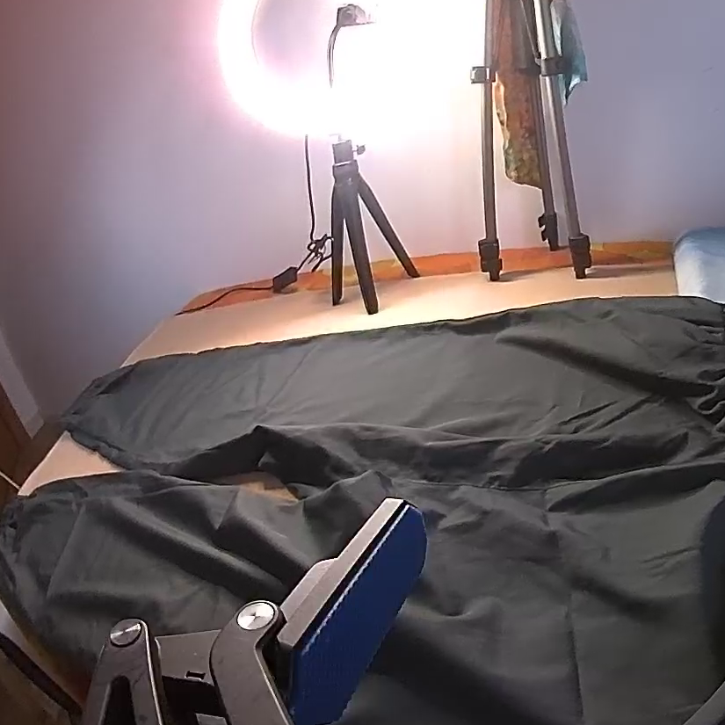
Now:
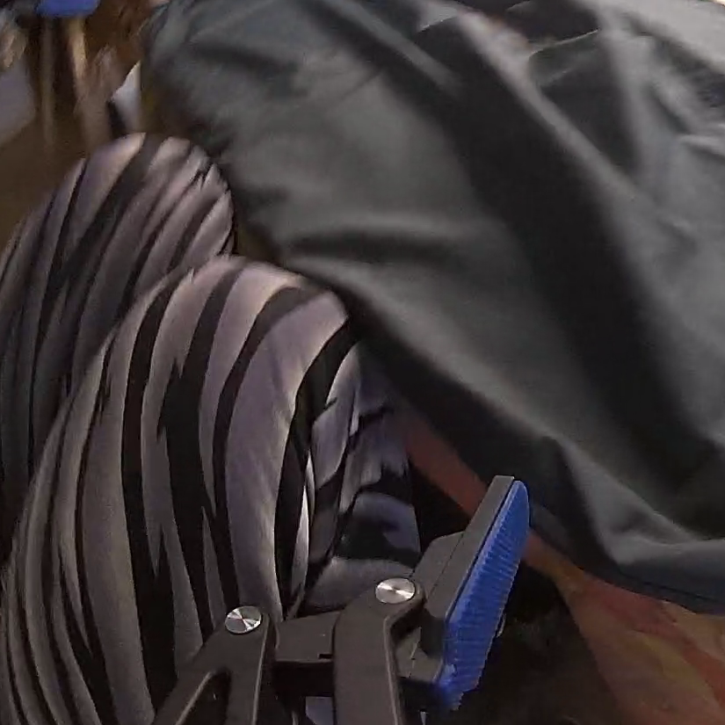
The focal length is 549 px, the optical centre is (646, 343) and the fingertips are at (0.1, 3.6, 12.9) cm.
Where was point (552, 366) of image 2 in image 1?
out of view
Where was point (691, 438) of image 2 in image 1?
out of view
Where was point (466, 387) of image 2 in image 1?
out of view
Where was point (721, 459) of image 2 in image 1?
out of view
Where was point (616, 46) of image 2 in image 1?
[354, 492]
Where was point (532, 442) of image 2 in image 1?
out of view
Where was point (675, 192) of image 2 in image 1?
[459, 581]
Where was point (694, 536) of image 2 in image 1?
out of view
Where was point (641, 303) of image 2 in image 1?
[493, 684]
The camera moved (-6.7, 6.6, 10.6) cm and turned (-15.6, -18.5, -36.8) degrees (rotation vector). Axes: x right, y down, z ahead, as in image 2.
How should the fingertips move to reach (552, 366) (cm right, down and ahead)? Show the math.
In image 1: out of view, so can't triangulate
Depth by eye ≈ 19.1 cm
Right of the camera = (x - centre x) * depth / focal length = (552 - 646) * 19.1 / 549 = -3.3 cm
Down from the camera = (y - centre y) * depth / focal length = (366 - 343) * 19.1 / 549 = 0.8 cm
Offset = (right, down, depth) - fingertips = (-3.3, 0.8, 19.1) - (0.1, 3.6, 12.9) = (-3.4, -2.8, 6.2) cm
Would the fingertips close on that exact spot? no
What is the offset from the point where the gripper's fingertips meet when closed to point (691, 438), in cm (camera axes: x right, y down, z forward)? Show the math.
In image 1: out of view, so can't triangulate
Depth by eye ≈ 18.2 cm
Right of the camera = (x - centre x) * depth / focal length = (691 - 646) * 18.2 / 549 = 1.5 cm
Down from the camera = (y - centre y) * depth / focal length = (438 - 343) * 18.2 / 549 = 3.1 cm
Offset = (right, down, depth) - fingertips = (1.5, 3.1, 18.2) - (0.1, 3.6, 12.9) = (1.4, -0.5, 5.3) cm
Would the fingertips close on that exact spot? no
